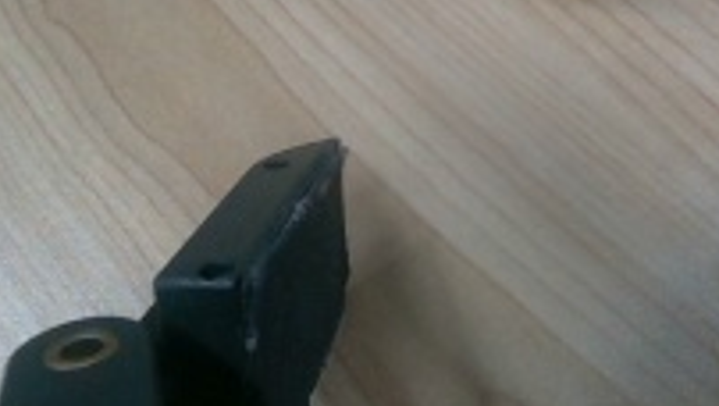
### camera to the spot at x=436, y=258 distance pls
4.4 inches

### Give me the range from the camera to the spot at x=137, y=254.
4.6 inches

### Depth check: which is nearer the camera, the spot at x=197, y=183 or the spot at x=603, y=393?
the spot at x=603, y=393

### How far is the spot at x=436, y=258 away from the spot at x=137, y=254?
1.7 inches

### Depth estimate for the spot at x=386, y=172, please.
4.6 inches

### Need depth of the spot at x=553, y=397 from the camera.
3.9 inches

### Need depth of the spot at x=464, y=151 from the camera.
4.6 inches

